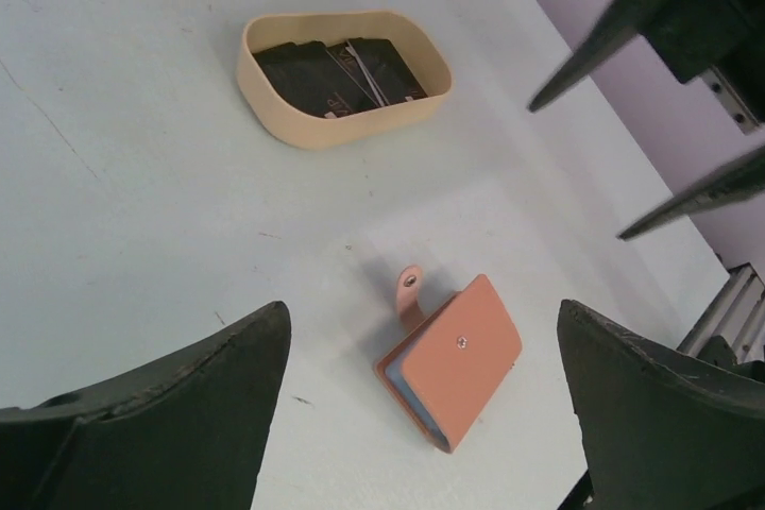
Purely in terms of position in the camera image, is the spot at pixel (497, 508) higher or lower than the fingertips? The spot at pixel (497, 508) is lower in the camera image.
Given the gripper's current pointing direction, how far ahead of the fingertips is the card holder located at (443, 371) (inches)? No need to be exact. 2 in ahead.
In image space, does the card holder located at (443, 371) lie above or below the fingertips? In the picture, the card holder located at (443, 371) is below the fingertips.
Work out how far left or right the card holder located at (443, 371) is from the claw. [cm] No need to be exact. From here, 1 cm right.
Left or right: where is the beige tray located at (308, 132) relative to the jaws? I'm going with left.
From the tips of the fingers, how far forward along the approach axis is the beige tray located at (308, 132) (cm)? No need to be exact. About 20 cm, forward only.
